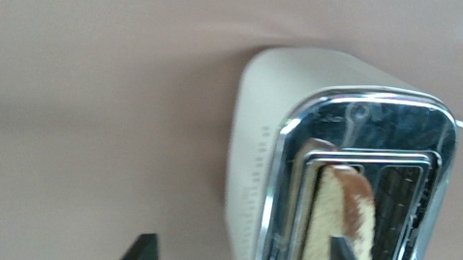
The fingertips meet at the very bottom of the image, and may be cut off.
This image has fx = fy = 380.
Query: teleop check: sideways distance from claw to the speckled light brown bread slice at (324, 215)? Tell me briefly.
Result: Should be 49 mm right.
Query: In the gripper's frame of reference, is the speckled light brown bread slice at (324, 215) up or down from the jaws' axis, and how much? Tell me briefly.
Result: You'd move 23 mm down.
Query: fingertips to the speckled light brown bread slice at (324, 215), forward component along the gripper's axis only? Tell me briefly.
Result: Around 99 mm forward.
